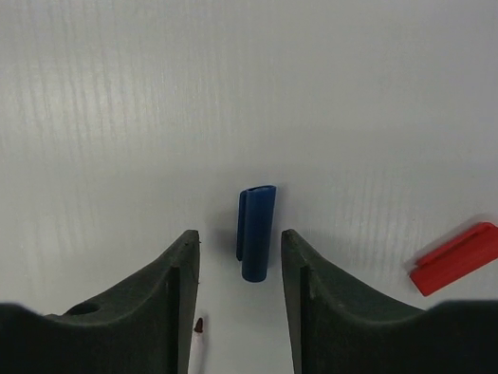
Input: If you stood in front of the camera, facing it, which way, left or right, would you turn your head to look straight at the red cap near x=464, y=257?
Output: Left
Input: If the image were rotated 180 degrees in its own plane, which side of the blue cap near x=255, y=233 would the red cap near x=464, y=257 be on, right or left?
Output: Left
